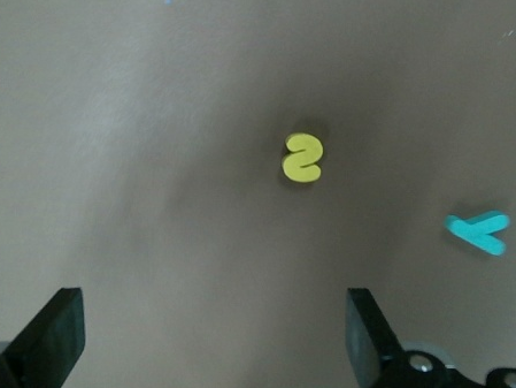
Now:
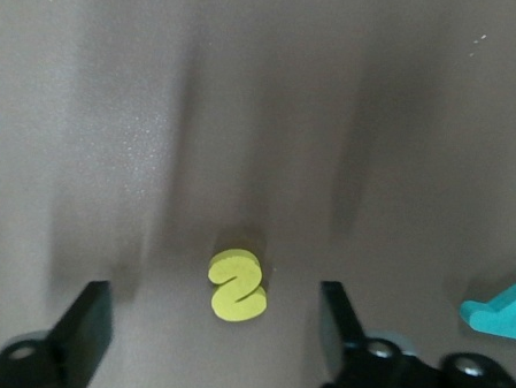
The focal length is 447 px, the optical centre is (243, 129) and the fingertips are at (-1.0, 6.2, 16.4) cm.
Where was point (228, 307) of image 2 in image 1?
[294, 170]
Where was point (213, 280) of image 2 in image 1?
[289, 148]
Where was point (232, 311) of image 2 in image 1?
[297, 173]
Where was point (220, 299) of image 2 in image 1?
[290, 163]
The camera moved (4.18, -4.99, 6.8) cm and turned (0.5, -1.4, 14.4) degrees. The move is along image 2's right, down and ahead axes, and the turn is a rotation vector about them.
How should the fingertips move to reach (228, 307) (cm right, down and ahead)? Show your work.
In image 1: (294, 170)
Lens distortion: small
Without the rotation = (294, 170) rotated by (-0.5, 1.4, -14.4) degrees = (314, 159)
Shift in y = 159 − 307 = -148 px
Pixels from centre = 159 − 129 = 30 px
Depth = (focal length × move down − pixels from centre × move ahead) ÷ shift = (447 × (-4.99) − 30 × 6.8) ÷ (-148) = (-2230.53 − 204) ÷ (-148) = -2434.53 ÷ (-148) = 16.4 cm
Right of the camera = (x − centre x) × depth ÷ focal length = (228 − 243) × 16.4 ÷ 447 = -0.6 cm
Down from the camera = (y − centre y) × depth ÷ focal length = (307 − 129) × 16.4 ÷ 447 = 6.5 cm
Offset = (right, down, depth) − fingertips = (-0.6, 6.5, 16.4) − (-1.0, 6.2, 16.4) = (0.4, 0.3, 0.0) cm
Between the fingers? yes
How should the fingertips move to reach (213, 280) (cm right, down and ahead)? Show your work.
In image 1: (289, 148)
Lens distortion: small
Without the rotation = (289, 148) rotated by (-0.5, 1.4, -14.4) degrees = (304, 138)
Shift in y = 138 − 280 = -142 px
Pixels from centre = 138 − 129 = 9 px
Depth = (focal length × move down − pixels from centre × move ahead) ÷ shift = (447 × (-4.99) − 9 × 6.8) ÷ (-142) = (-2230.53 − 61.2) ÷ (-142) = -2291.73 ÷ (-142) = 16.1 cm
Right of the camera = (x − centre x) × depth ÷ focal length = (213 − 243) × 16.1 ÷ 447 = -1.1 cm
Down from the camera = (y − centre y) × depth ÷ focal length = (280 − 129) × 16.1 ÷ 447 = 5.4 cm
Offset = (right, down, depth) − fingertips = (-1.1, 5.4, 16.1) − (-1.0, 6.2, 16.4) = (-0.1, -0.8, -0.3) cm
Between the fingers? yes
